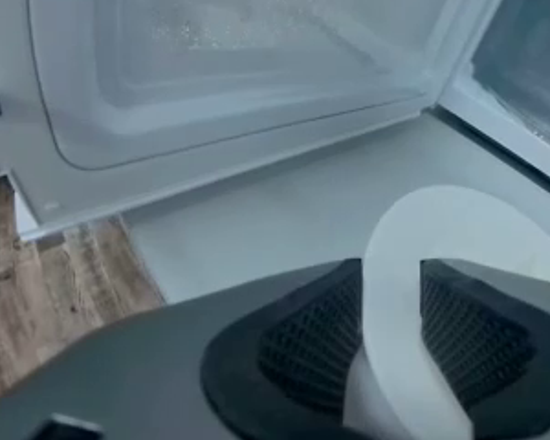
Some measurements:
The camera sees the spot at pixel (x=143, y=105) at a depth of 0.11 m.
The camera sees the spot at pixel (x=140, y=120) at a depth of 0.12 m.
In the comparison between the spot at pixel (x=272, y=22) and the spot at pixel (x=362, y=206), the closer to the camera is the spot at pixel (x=272, y=22).
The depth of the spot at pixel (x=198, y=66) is 0.11 m.
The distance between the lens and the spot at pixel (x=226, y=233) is 0.16 m.
